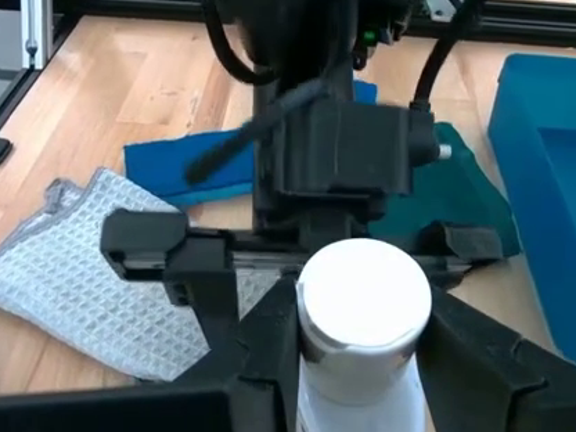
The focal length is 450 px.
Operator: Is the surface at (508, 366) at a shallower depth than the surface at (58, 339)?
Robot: Yes
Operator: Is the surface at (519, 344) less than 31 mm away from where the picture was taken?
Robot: No
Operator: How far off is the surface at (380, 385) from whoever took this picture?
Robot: 93 mm
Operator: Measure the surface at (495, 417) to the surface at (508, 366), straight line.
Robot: 9 mm
